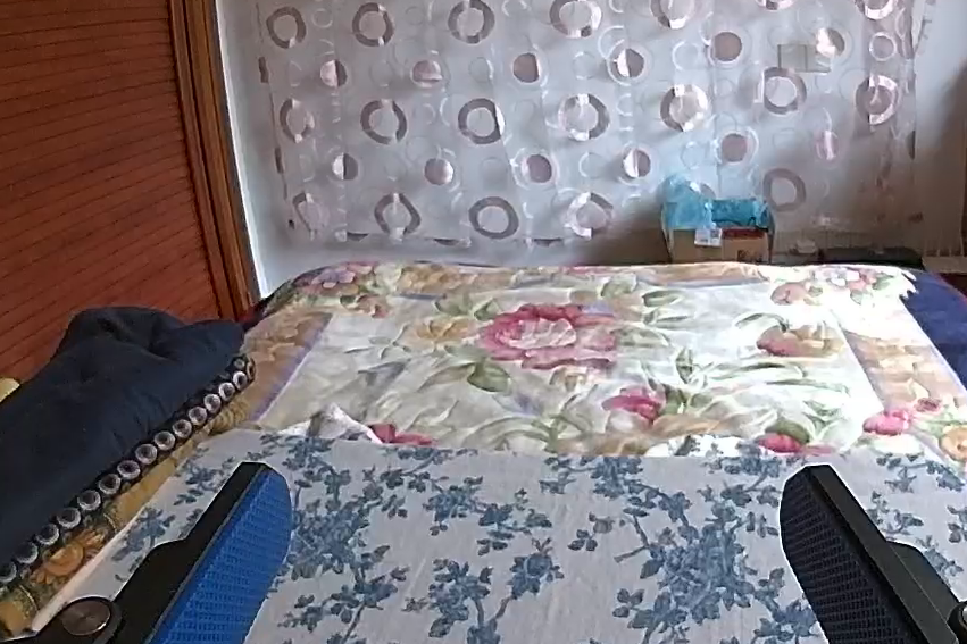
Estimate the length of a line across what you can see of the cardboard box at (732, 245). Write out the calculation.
Actual span ≈ 27.2 cm
Endpoints: (668, 245), (770, 245)
Apparent span = 770 - 668 = 102 px
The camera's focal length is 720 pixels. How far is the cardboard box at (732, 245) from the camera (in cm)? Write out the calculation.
Depth = focal length × actual span / apparent span = 720 × 27.2 / 102 = 192.0 cm
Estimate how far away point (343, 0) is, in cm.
201.8
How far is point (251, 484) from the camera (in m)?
0.11
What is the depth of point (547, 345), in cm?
116.8
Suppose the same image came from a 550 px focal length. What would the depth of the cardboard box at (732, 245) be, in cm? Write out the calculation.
Depth = focal length × actual span / apparent span = 550 × 27.2 / 102 = 146.7 cm
